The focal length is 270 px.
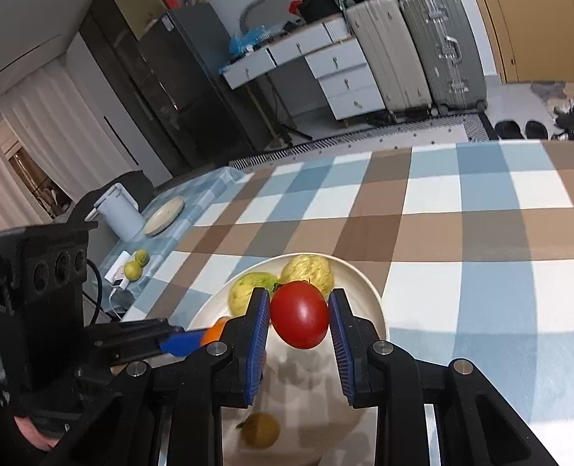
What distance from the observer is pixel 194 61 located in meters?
2.146

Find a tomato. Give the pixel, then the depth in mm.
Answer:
(299, 315), 129 mm

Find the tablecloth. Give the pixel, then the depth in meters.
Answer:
(482, 214), 0.257 meters

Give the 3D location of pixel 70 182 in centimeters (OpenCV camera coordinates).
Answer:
(-324.2, -73.8, 300.1)

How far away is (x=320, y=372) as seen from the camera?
9.06 inches

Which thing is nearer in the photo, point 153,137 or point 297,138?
point 297,138

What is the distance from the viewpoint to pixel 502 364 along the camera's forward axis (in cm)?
14.4

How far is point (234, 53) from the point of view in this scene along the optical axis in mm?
2296

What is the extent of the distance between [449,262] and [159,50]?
319.4 centimetres

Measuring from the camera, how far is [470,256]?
0.231 m

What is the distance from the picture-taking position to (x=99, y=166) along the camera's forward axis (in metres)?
3.320

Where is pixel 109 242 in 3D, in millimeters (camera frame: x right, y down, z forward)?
(-1077, 60, 1371)

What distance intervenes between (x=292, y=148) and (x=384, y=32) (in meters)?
1.352

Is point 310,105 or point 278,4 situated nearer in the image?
point 278,4

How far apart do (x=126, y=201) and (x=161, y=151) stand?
8.783 ft

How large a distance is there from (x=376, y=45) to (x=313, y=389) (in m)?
1.957

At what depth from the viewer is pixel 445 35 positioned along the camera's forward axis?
1.144m

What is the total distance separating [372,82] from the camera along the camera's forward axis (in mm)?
1680

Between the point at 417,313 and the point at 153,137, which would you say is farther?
the point at 153,137
